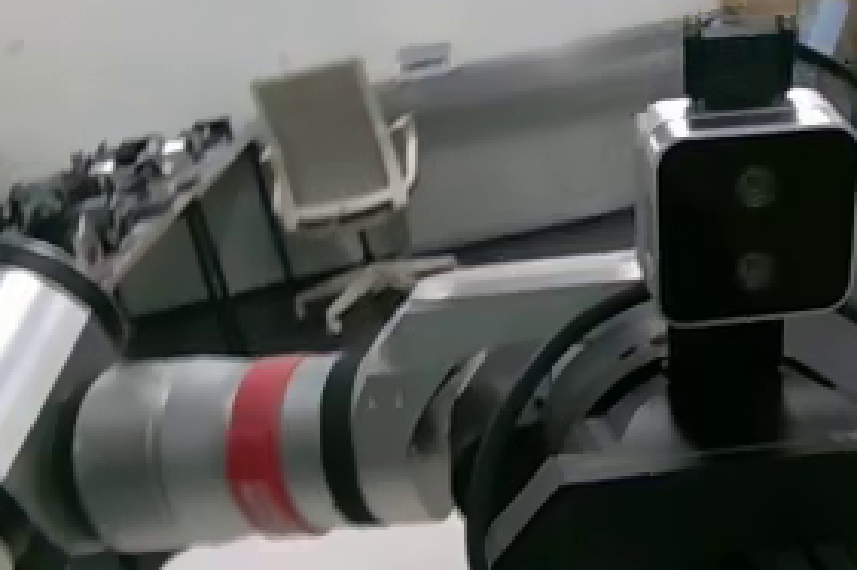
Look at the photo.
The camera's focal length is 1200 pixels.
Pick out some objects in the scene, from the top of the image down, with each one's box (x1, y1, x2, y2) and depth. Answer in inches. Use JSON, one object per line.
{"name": "office chair", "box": [253, 58, 454, 335], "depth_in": 162.8}
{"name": "silver metal motor", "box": [70, 354, 372, 552], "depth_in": 17.0}

